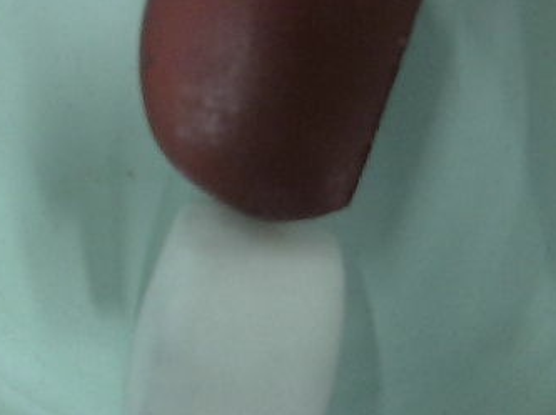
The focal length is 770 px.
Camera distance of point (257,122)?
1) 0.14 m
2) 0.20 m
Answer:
1) 0.14 m
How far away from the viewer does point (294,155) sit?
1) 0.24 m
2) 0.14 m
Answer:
2) 0.14 m
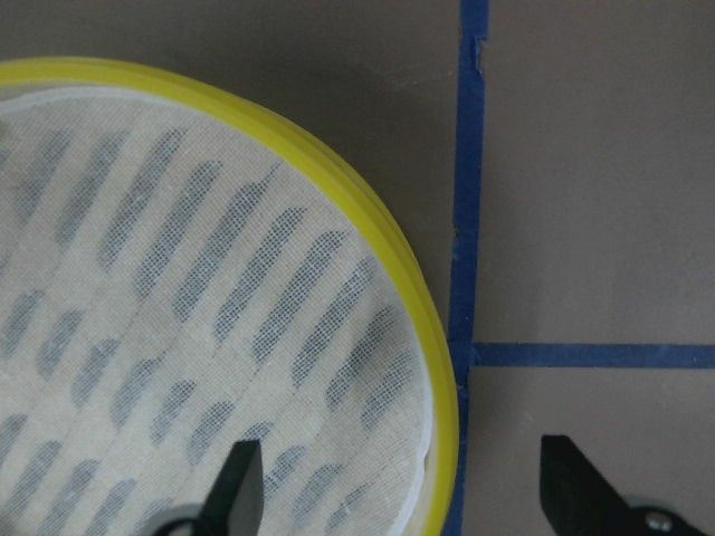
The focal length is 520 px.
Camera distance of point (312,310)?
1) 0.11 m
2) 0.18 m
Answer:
2) 0.18 m
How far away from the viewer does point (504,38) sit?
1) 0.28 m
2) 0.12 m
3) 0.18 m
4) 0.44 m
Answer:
3) 0.18 m
